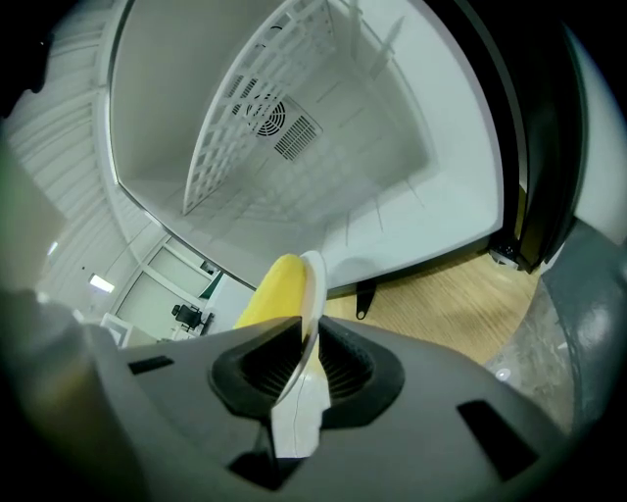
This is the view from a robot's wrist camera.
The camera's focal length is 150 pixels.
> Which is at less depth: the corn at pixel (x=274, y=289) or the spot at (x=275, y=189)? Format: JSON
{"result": "corn at pixel (x=274, y=289)"}
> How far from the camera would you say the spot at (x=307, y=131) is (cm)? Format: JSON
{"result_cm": 24.3}
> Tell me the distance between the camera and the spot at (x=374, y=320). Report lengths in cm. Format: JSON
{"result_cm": 18.9}
